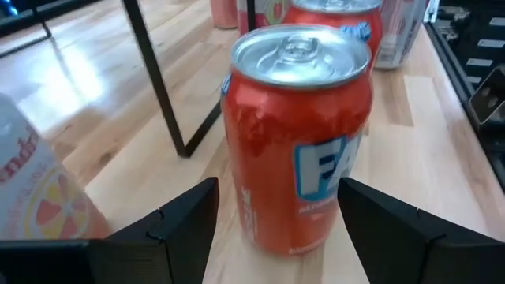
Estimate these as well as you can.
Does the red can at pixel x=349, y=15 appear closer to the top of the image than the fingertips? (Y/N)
Y

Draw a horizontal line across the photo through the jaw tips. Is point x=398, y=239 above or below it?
below

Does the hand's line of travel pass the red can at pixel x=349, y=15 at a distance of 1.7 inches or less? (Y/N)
N

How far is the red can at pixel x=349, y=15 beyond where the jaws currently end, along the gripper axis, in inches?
3.9

